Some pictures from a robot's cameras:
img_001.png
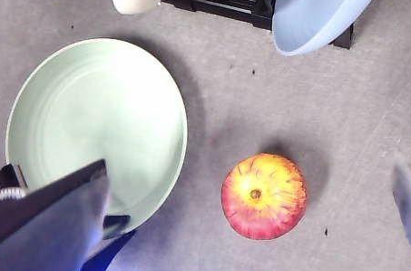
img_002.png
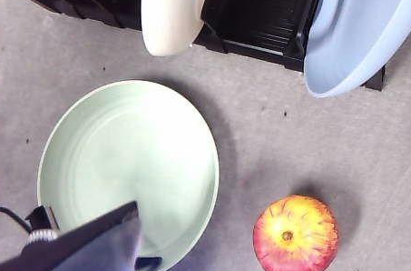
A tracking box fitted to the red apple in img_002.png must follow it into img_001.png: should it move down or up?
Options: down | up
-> up
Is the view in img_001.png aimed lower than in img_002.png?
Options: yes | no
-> yes
